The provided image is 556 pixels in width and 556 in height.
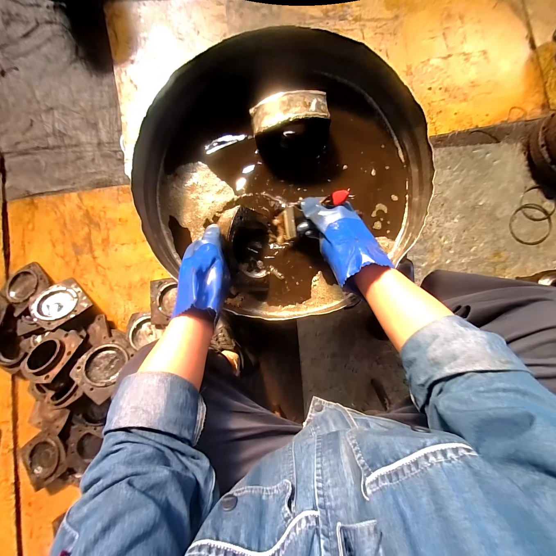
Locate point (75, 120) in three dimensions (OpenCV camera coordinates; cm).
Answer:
(-78.7, -61.2, 95.9)

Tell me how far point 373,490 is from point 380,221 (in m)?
0.49

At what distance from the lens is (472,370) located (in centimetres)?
24.4

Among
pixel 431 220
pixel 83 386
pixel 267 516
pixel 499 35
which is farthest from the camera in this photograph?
pixel 499 35

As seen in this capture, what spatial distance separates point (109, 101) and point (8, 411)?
4.171 ft

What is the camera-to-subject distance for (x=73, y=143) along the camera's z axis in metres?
0.96

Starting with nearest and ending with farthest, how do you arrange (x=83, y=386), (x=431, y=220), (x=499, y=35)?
(x=83, y=386) < (x=431, y=220) < (x=499, y=35)

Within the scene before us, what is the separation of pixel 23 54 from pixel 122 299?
111.2 cm

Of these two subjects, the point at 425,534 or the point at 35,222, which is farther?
the point at 35,222

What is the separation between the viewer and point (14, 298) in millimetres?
931

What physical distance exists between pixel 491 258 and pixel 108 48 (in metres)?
1.62

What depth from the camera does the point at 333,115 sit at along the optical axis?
1.874 ft

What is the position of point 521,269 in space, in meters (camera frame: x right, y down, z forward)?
(0.792, -0.027, 0.801)

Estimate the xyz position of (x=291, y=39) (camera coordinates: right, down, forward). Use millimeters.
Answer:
(28, -495, 512)

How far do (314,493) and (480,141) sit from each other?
1108 millimetres

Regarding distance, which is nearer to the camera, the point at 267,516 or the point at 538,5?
the point at 267,516

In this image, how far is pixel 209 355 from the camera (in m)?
0.43

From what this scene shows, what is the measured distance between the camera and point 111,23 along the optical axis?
0.97 meters

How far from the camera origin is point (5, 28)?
1038 millimetres

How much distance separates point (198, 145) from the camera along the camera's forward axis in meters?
0.63

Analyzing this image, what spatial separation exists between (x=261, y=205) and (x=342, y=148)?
22.7 centimetres

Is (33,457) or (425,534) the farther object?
(33,457)

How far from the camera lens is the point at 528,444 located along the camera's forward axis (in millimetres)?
171
